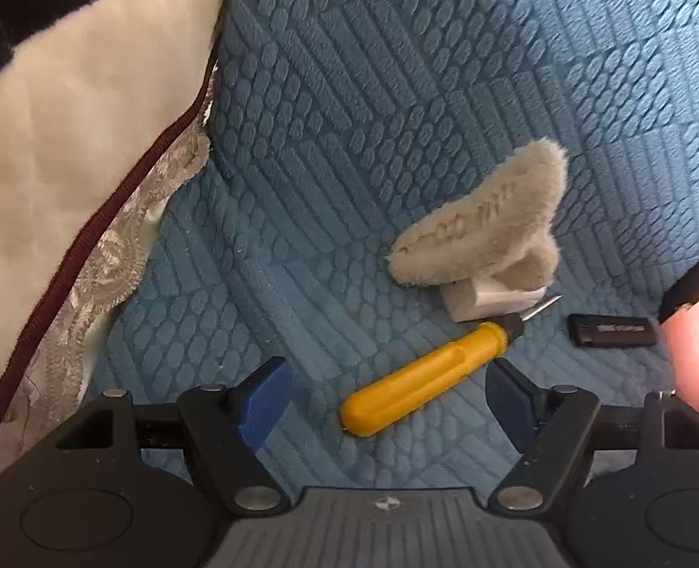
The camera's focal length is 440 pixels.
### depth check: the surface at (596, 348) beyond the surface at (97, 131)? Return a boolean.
True

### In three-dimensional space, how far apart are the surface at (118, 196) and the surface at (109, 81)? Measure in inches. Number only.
1.8

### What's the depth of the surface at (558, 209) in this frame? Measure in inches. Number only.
9.8

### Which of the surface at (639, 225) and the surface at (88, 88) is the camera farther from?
surface at (639, 225)

